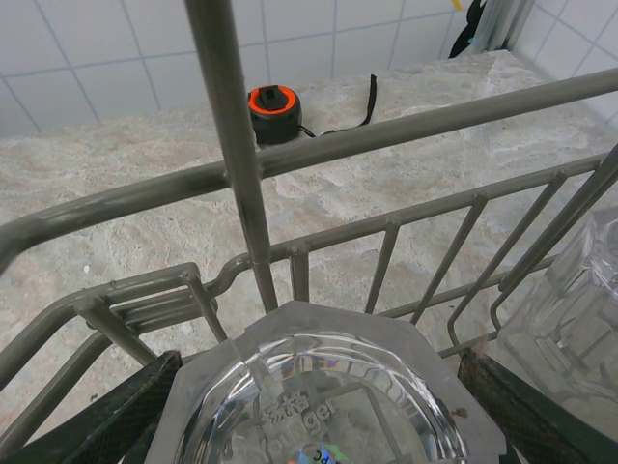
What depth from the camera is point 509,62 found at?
18.10 inches

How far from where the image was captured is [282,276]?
0.278 metres

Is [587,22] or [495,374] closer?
[495,374]

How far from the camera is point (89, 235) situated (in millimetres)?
297

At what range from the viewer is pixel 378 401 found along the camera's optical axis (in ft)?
0.332

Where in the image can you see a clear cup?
(328, 387)

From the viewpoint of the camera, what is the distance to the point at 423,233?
11.95 inches

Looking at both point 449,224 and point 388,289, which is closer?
point 388,289

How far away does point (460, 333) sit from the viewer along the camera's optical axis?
254 mm

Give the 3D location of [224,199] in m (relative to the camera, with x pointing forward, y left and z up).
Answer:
(0.322, 0.075, 0.028)

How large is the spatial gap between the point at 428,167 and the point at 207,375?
0.303 m

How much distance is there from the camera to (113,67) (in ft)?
1.311

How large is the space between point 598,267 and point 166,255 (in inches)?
10.36

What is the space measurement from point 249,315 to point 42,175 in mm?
239

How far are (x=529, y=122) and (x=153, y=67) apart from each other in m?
0.408

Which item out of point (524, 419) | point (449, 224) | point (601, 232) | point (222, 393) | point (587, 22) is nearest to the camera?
point (524, 419)

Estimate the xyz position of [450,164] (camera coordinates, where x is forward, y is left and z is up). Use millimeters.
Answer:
(351, -128, 63)

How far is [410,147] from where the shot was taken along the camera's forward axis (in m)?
0.364
